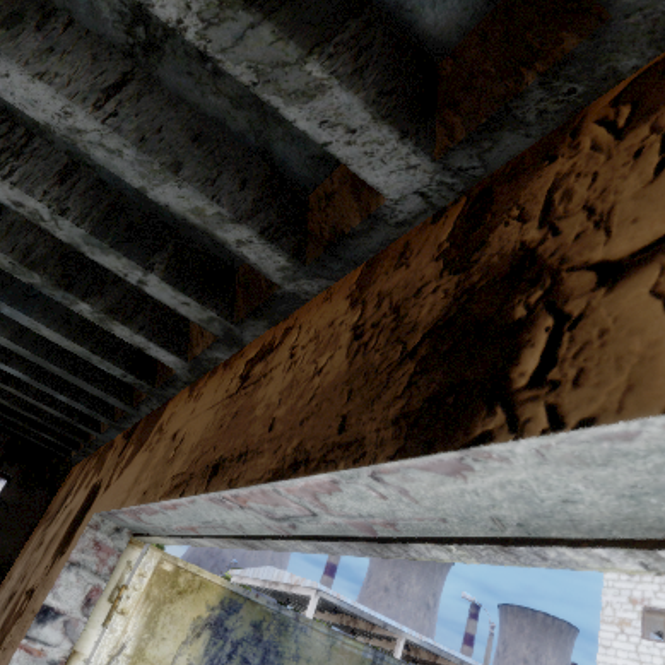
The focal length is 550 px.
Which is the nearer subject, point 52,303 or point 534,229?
point 534,229

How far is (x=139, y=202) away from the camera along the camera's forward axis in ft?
5.90

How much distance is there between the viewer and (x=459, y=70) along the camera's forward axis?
1050 mm

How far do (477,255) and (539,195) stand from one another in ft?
0.43

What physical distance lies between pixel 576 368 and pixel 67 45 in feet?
4.39

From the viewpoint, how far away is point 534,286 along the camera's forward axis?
0.75 m

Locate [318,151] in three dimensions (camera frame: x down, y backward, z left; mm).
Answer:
(-455, -1379, 37)

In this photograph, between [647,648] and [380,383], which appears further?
[647,648]

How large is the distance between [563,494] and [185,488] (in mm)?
1215

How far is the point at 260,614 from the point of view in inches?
118

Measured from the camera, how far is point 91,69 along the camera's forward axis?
1.30m

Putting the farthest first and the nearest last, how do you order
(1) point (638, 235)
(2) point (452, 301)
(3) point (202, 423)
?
(3) point (202, 423), (2) point (452, 301), (1) point (638, 235)

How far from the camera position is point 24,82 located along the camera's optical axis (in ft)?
4.21

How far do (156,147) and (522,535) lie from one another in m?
1.18

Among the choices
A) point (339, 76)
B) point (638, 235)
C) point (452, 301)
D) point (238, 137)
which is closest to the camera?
point (638, 235)

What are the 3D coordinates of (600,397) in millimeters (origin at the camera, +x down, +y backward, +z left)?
(65, -555, -266)

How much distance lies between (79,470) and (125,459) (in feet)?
7.43

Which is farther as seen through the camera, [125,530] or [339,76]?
[125,530]

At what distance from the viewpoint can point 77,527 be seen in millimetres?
3001

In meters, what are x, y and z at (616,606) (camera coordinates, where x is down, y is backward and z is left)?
(9.65, -19.62, -9.96)

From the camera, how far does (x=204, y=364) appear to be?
2295mm

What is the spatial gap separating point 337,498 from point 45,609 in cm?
230

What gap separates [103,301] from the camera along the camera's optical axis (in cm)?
221
